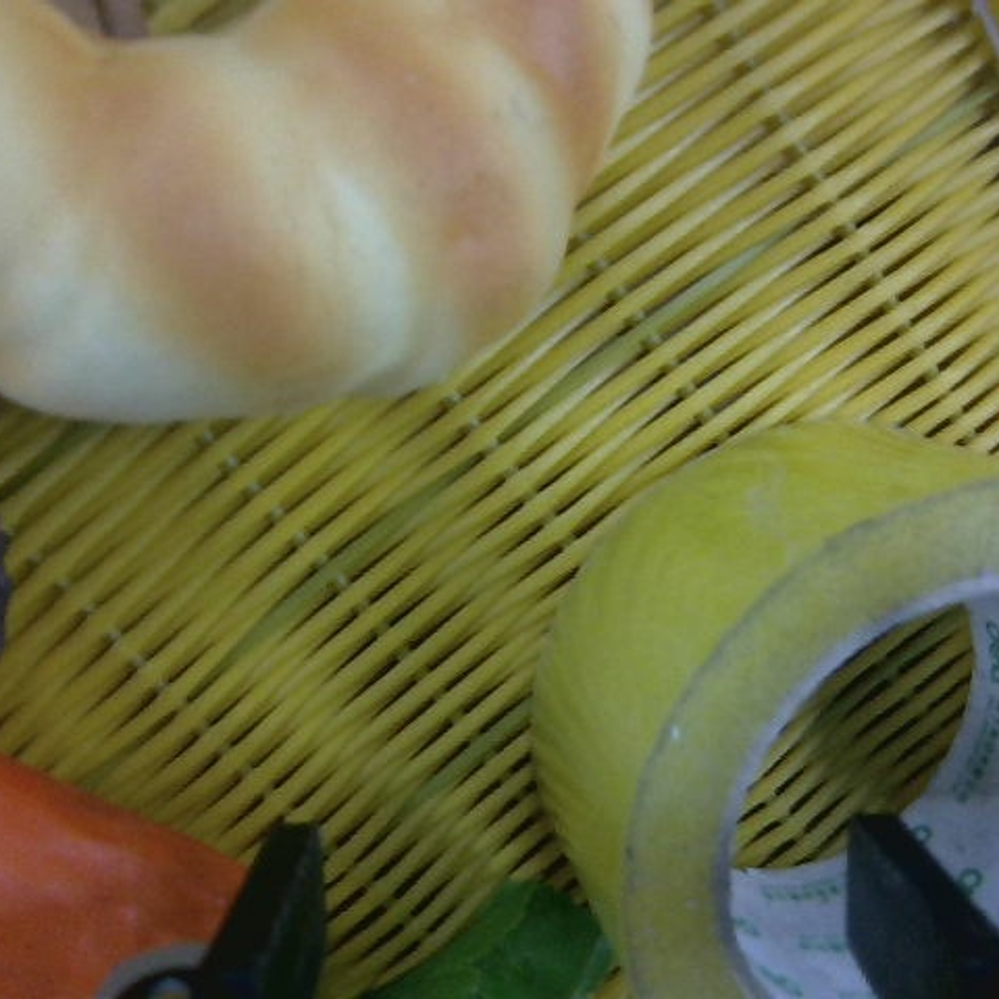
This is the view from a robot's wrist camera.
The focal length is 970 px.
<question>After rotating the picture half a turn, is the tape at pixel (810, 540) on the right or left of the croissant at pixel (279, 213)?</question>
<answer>left</answer>
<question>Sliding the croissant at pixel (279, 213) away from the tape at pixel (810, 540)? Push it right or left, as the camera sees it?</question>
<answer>left</answer>
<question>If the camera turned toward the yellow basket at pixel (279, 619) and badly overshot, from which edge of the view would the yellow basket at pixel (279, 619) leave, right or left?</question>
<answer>right</answer>
